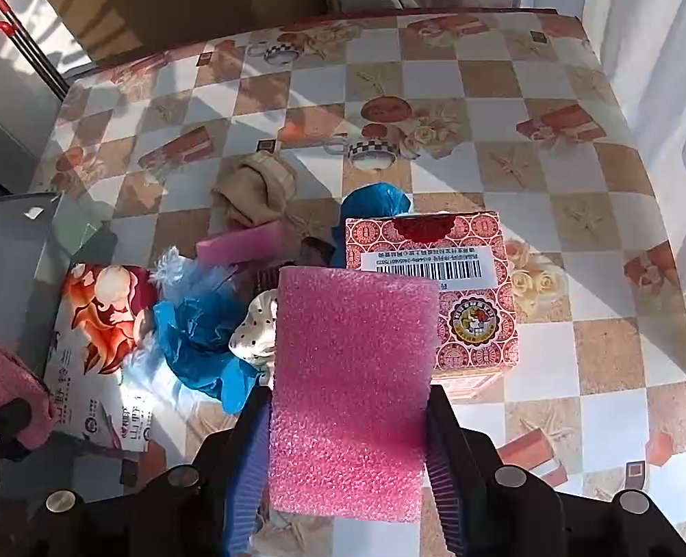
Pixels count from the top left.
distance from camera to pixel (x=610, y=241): 33.3 cm
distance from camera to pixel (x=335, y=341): 11.7 cm
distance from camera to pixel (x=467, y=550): 6.1 cm
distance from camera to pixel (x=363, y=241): 20.1 cm
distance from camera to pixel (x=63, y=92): 77.3 cm
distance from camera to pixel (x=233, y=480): 7.6 cm
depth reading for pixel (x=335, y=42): 46.7 cm
